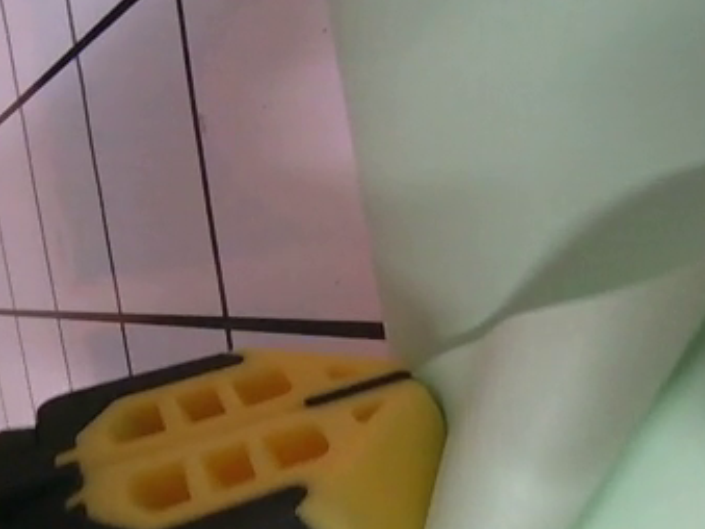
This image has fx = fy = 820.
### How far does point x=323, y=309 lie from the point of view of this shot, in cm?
19 centimeters

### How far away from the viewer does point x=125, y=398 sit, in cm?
16 centimeters

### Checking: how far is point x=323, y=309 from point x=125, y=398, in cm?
5 centimeters

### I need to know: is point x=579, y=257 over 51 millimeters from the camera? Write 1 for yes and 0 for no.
1

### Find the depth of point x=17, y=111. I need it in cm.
41 centimeters

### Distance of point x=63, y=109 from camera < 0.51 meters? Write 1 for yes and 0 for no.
1

